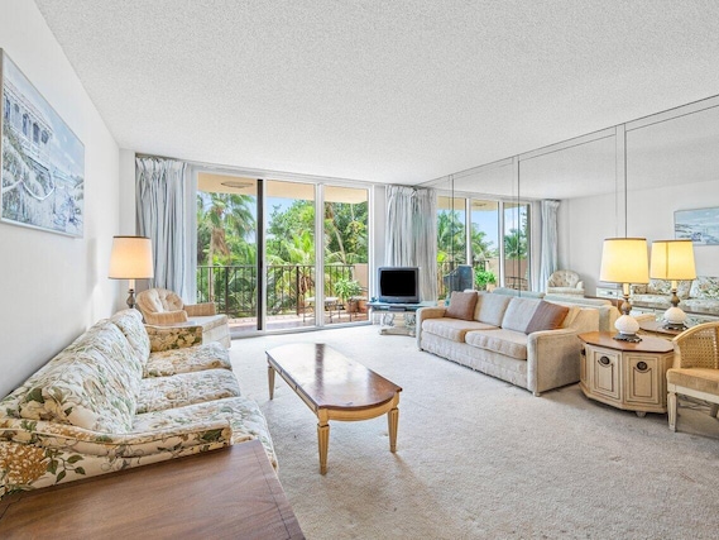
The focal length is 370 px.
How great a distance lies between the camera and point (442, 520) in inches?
65.2

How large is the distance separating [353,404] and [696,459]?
201cm

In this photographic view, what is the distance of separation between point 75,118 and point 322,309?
13.6 feet

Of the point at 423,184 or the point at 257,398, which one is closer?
the point at 257,398

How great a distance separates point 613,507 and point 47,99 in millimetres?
3533

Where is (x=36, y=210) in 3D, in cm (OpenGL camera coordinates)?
(-155, 29, -185)

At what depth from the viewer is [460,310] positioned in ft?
15.2

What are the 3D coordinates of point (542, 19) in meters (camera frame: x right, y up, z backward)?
(1.02, 1.39, -2.04)

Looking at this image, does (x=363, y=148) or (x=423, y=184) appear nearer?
(x=363, y=148)

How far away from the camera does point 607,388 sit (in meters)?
2.80

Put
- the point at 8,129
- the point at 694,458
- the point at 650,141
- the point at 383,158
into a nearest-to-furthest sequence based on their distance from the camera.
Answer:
the point at 8,129 → the point at 694,458 → the point at 650,141 → the point at 383,158

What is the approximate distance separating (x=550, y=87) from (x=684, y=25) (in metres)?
0.87

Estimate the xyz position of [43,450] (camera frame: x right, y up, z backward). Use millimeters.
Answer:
(-943, -540, -1155)

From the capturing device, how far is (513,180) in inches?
196

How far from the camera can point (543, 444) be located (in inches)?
91.0

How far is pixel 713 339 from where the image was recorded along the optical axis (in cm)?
244

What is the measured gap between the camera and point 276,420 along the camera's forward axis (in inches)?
109

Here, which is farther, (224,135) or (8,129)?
(224,135)

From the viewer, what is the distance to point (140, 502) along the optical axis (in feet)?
3.46

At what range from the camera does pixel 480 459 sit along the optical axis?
215cm

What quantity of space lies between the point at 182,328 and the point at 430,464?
2.29 meters

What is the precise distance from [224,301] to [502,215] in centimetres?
447

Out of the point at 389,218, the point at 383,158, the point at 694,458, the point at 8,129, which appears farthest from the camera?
the point at 389,218
